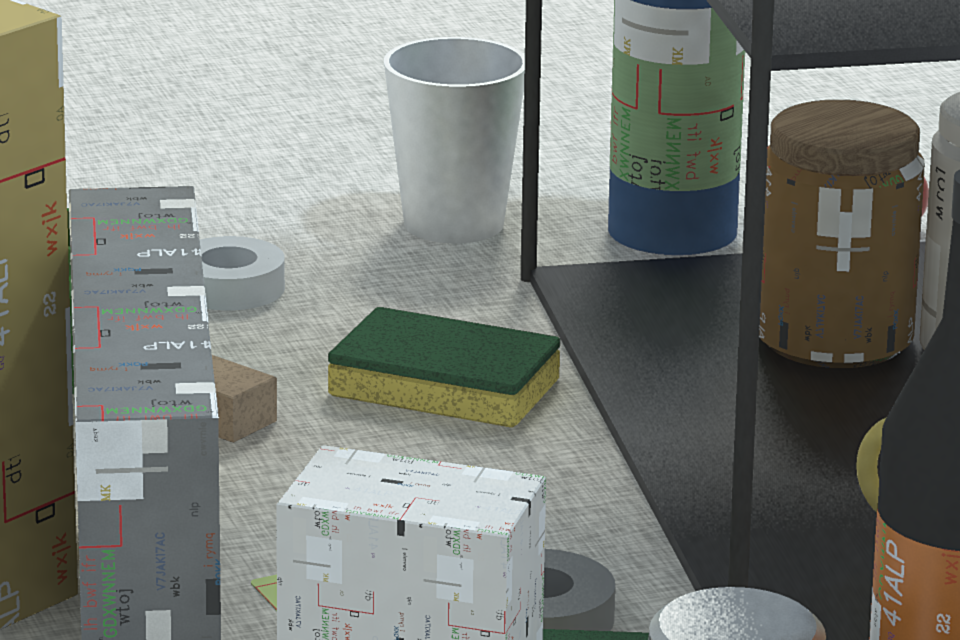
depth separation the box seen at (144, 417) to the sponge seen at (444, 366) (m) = 0.44
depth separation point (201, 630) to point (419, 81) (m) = 0.57
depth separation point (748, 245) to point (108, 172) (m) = 0.65
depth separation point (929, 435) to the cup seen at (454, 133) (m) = 0.66
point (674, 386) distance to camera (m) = 2.18
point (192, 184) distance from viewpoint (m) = 2.46
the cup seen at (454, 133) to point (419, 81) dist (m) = 0.04
